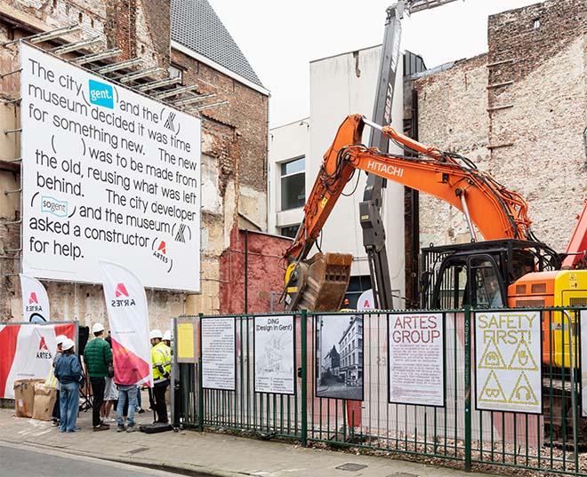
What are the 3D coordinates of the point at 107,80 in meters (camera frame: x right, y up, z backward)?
(-5.20, 4.42, -20.61)

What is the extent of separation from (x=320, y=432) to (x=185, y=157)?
14037 millimetres

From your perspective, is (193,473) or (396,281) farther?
(396,281)

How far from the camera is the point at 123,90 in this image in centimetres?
2109

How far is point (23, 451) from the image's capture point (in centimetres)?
1122

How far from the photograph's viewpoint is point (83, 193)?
760 inches

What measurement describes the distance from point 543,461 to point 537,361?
1.24m

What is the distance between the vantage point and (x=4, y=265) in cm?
1842

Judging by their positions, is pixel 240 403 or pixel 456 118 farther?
pixel 456 118

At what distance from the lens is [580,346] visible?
8.36 meters

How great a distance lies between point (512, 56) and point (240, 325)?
19808mm

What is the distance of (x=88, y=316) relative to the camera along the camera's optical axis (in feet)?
66.3

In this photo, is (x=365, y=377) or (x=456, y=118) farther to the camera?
(x=456, y=118)

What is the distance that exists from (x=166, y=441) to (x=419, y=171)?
271 inches

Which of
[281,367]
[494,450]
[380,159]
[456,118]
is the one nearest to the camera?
[494,450]

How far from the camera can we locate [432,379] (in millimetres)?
9391

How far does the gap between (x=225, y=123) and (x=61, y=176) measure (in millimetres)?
9194

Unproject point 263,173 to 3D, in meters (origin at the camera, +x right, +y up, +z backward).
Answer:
(-1.55, 3.38, -38.41)

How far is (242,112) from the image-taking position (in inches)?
1453

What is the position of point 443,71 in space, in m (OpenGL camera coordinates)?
(6.11, 6.82, -30.09)

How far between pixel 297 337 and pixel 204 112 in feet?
67.4

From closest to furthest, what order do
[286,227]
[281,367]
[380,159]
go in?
[281,367] < [380,159] < [286,227]

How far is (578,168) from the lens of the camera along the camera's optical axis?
993 inches
